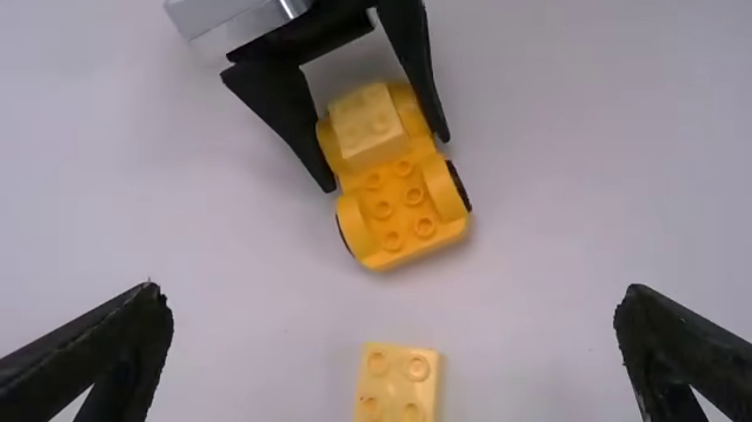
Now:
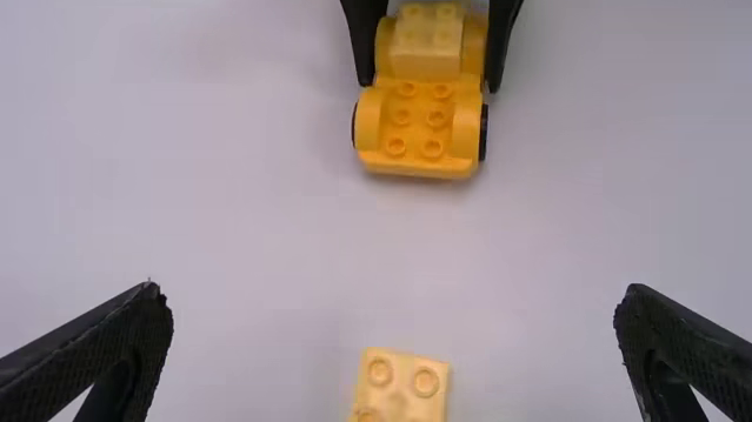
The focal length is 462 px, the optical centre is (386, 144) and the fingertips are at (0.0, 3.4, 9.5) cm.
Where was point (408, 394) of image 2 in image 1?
[404, 380]
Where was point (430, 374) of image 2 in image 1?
[421, 361]
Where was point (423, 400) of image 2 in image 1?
[416, 383]
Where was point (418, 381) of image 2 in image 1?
[411, 368]
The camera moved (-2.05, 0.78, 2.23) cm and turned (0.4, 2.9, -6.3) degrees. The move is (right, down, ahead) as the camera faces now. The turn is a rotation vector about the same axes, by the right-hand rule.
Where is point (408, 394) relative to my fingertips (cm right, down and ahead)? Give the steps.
In image 1: (404, 380)
Lens distortion: small
Without the rotation = (404, 380) rotated by (-0.4, -2.9, 6.3) degrees = (354, 384)
Shift in x = 354 - 408 = -54 px
Pixels from centre = 354 - 386 = -32 px
Depth = (focal length · move right - pixels from centre · move ahead) / shift = (462 · (-2.05) - (-32) · 2.23) / (-54) = (-947.1 - (-71.36)) / (-54) = -875.74 / (-54) = 16.2 cm
Right of the camera = (x - centre x) · depth / focal length = (408 - 386) · 16.2 / 462 = 0.8 cm
Down from the camera = (y - centre y) · depth / focal length = (394 - 144) · 16.2 / 462 = 8.8 cm
Offset = (right, down, depth) - fingertips = (0.8, 8.8, 16.2) - (0.0, 3.4, 9.5) = (0.8, 5.4, 6.7) cm
Would the fingertips close on that exact spot? no
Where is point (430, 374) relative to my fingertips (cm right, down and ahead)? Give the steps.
In image 1: (421, 361)
Lens distortion: small
Without the rotation = (421, 361) rotated by (-0.4, -2.9, 6.3) degrees = (373, 366)
Shift in x = 373 - 430 = -57 px
Pixels from centre = 373 - 386 = -13 px
Depth = (focal length · move right - pixels from centre · move ahead) / shift = (462 · (-2.05) - (-13) · 2.23) / (-57) = (-947.1 - (-28.99)) / (-57) = -918.11 / (-57) = 16.1 cm
Right of the camera = (x - centre x) · depth / focal length = (430 - 386) · 16.1 / 462 = 1.5 cm
Down from the camera = (y - centre y) · depth / focal length = (374 - 144) · 16.1 / 462 = 8.0 cm
Offset = (right, down, depth) - fingertips = (1.5, 8.0, 16.1) - (0.0, 3.4, 9.5) = (1.5, 4.6, 6.6) cm
Would the fingertips close on that exact spot? no
